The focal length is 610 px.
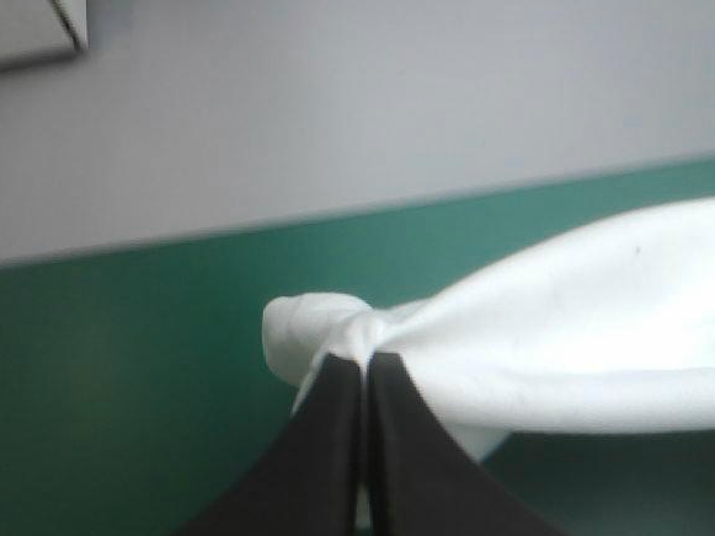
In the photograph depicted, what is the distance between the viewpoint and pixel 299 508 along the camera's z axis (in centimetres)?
6.9

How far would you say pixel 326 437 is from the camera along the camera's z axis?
86mm

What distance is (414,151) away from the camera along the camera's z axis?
53.6 cm

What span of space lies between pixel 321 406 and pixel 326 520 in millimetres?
28

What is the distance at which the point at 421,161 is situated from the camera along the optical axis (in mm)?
531

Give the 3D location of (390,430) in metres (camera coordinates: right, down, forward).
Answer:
(0.005, 0.023, 0.088)

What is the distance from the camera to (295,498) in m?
0.071

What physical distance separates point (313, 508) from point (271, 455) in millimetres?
15

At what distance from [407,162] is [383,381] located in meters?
0.445

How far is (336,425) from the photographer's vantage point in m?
0.089

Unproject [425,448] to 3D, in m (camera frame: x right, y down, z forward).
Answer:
(0.009, 0.024, 0.083)

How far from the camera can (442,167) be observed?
20.74 inches

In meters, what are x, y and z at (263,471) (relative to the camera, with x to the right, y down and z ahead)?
(-0.012, 0.026, 0.078)

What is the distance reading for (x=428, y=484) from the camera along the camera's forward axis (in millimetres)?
75

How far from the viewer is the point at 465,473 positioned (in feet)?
0.253
